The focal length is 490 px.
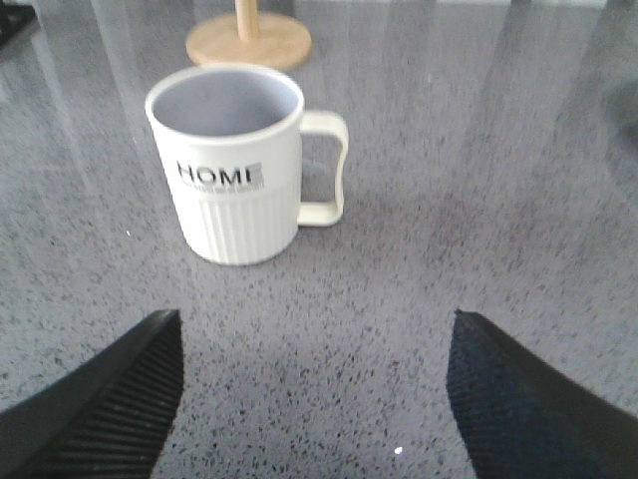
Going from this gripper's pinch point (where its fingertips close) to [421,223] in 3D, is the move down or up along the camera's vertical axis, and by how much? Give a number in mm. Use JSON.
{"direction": "up", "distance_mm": 36}

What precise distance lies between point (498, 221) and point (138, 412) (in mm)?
292

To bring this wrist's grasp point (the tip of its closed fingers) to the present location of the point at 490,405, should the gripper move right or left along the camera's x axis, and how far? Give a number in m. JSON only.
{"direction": "right", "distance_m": 0.032}

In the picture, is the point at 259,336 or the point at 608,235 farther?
the point at 608,235

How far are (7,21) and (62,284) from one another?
1.253 feet

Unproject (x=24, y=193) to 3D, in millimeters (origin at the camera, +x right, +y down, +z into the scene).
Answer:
(-209, -25, 345)

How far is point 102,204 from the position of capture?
340 mm

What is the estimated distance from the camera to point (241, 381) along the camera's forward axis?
0.247 meters

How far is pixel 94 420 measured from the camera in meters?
0.074

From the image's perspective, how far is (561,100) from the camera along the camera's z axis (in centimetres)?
44.8

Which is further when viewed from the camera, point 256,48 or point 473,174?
point 256,48

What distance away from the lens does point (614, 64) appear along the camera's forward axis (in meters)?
0.500

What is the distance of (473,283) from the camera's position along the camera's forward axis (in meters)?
0.296

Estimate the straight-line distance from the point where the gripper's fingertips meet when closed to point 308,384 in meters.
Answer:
0.137

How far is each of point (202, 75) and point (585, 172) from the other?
28.7cm

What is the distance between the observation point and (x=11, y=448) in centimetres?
6.2

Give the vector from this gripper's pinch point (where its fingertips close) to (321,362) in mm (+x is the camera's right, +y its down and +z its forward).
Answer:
(-1, 38, 138)

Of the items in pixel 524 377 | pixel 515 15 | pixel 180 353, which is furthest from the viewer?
pixel 515 15

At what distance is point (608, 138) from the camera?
0.407m

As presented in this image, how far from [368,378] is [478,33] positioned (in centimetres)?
44.3

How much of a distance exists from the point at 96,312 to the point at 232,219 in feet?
0.308

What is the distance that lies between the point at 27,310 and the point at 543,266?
0.306m

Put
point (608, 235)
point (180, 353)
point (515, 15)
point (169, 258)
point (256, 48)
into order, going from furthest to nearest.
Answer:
point (515, 15), point (256, 48), point (608, 235), point (169, 258), point (180, 353)

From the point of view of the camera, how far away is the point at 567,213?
342 mm

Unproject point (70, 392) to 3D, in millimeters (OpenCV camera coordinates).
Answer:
(-40, 26, 78)

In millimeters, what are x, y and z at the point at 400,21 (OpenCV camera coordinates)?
(88, -238, 563)

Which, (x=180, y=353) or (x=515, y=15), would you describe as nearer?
(x=180, y=353)
